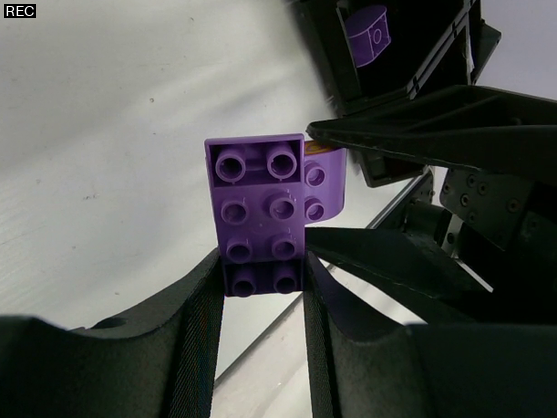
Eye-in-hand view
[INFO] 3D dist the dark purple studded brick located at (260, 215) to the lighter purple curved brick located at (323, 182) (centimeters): 3.5
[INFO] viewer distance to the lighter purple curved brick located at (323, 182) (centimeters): 14.4
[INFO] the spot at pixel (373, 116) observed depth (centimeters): 15.8
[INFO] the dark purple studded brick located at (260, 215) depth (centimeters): 12.1
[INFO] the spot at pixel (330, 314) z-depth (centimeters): 8.2
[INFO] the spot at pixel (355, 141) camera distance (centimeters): 13.7
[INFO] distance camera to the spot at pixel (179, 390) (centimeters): 7.9
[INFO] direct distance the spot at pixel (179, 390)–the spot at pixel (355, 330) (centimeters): 4.2
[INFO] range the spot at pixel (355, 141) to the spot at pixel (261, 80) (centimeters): 20.0
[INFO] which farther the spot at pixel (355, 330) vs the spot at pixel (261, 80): spot at pixel (261, 80)
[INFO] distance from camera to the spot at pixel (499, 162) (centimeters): 11.5
